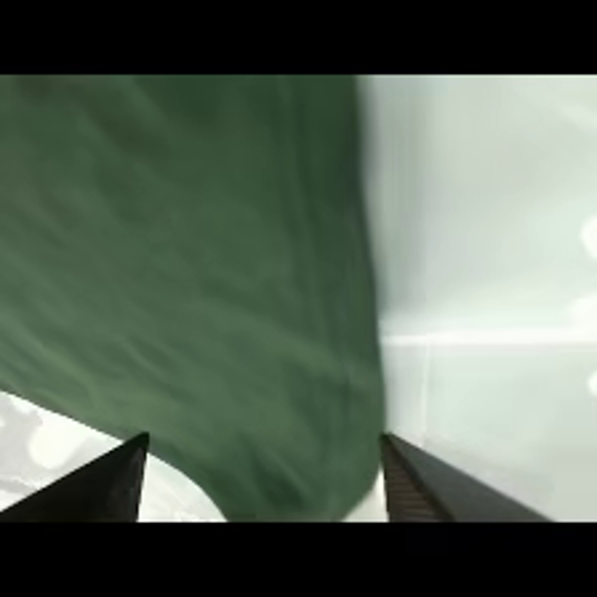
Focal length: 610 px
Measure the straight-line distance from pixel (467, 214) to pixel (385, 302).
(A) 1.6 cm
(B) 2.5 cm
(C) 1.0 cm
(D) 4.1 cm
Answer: D
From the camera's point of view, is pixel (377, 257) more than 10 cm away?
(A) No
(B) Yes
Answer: B
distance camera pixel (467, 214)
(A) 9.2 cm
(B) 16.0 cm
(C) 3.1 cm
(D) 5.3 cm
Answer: B
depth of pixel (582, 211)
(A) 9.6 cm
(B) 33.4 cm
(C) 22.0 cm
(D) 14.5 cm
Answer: D
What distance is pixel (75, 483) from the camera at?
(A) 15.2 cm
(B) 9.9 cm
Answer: A
